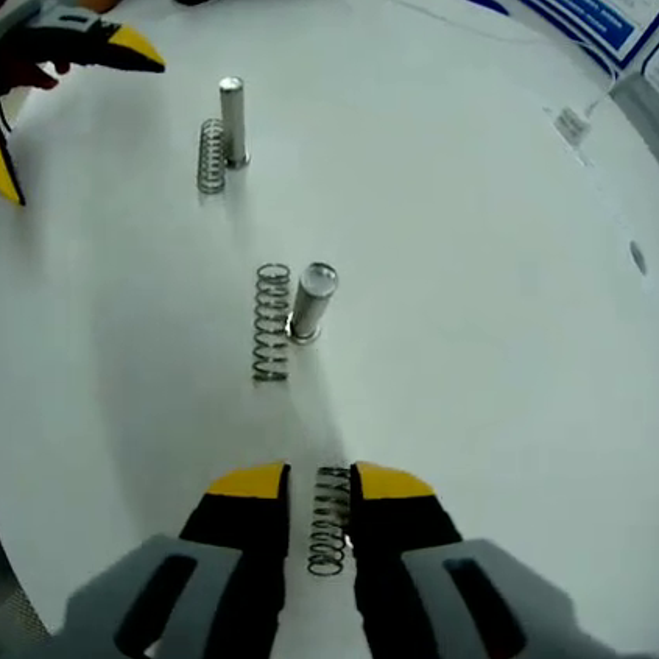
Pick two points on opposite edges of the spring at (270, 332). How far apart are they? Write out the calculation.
Real size ≈ 5.7 cm
Edges: (269, 381), (273, 264)
Size in pixels = √((273 − 269)² + (381 − 264)²) = 117 px
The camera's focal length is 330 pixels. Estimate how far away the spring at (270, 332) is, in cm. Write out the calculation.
Distance from the camera = focal length × real size / size in pixels = 330 × 5.7 / 117 = 16.1 cm
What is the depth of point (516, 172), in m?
0.221
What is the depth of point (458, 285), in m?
0.174
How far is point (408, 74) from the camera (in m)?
0.245
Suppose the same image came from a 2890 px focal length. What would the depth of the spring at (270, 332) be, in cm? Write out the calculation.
Distance from the camera = focal length × real size / size in pixels = 2890 × 5.7 / 117 = 140.8 cm
